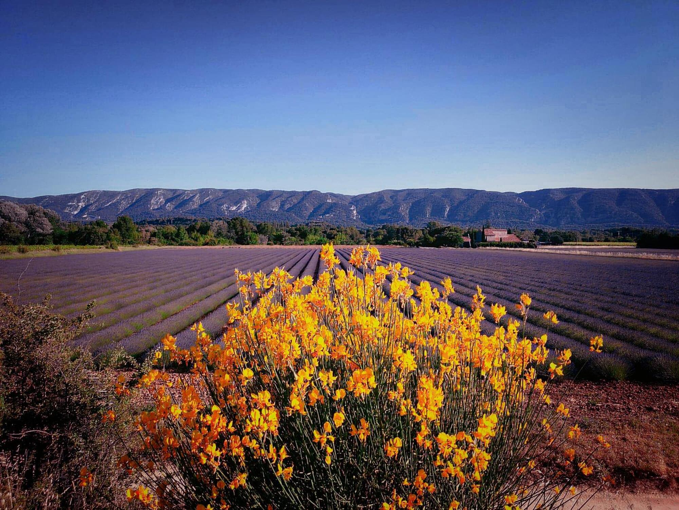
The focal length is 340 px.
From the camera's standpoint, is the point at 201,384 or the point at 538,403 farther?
the point at 201,384

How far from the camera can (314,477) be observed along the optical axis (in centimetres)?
163

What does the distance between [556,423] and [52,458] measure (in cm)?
457

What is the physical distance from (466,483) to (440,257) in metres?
28.5

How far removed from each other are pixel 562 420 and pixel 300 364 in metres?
3.40

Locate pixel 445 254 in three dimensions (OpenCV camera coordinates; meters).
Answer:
(10.97, -0.09, 35.06)

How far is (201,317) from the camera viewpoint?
898cm

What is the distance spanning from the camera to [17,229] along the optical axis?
129ft

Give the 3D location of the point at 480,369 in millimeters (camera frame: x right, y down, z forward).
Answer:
(1004, 817, 2418)

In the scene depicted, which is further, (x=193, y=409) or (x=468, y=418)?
(x=468, y=418)

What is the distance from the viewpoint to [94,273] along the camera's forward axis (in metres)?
17.9

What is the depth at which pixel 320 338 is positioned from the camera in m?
1.55

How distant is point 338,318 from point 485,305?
856 cm

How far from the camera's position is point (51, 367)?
2701mm

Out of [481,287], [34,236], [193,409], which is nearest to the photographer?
[193,409]

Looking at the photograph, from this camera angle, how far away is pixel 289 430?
5.67 ft

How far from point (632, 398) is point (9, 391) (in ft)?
22.5

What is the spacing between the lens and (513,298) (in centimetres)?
1032

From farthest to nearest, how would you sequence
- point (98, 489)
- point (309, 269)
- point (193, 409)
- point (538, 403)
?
point (309, 269) > point (98, 489) > point (538, 403) > point (193, 409)

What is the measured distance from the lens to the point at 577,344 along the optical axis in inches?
239

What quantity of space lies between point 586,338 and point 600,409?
2627 mm

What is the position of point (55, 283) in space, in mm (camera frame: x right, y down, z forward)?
(-11747, 1187, 14023)
